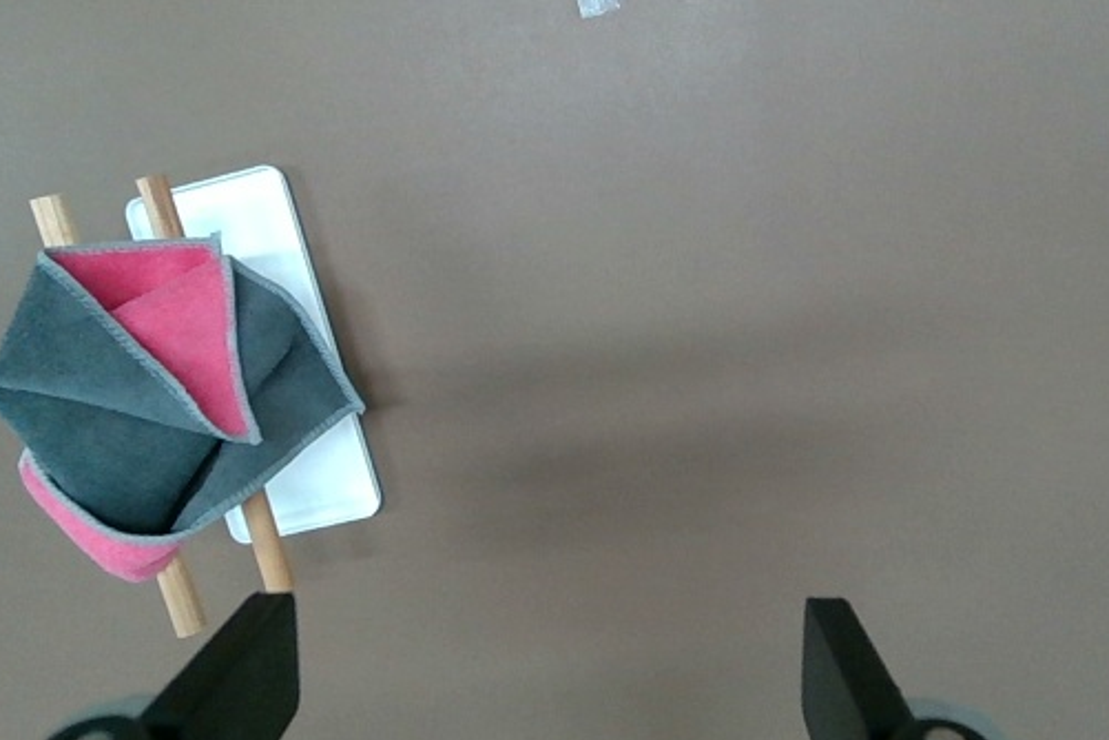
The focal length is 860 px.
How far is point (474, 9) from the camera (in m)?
0.531
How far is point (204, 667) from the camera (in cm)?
12.3
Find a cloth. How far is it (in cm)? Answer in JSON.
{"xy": [162, 377], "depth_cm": 40.5}
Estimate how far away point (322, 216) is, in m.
0.555
